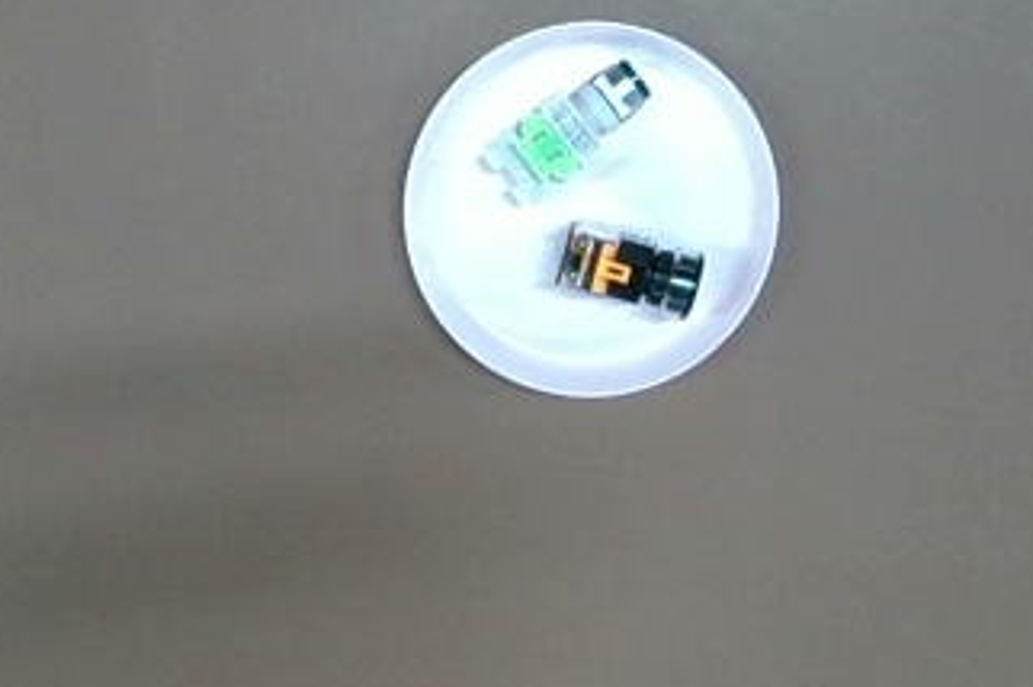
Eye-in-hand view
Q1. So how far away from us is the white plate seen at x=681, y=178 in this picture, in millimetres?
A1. Approximately 623 mm

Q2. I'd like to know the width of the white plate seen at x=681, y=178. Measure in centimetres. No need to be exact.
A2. Approximately 18 cm

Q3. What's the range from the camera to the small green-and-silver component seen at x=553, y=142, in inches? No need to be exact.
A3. Approximately 23 in

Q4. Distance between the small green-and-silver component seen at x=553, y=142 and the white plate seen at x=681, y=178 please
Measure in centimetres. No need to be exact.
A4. Approximately 7 cm

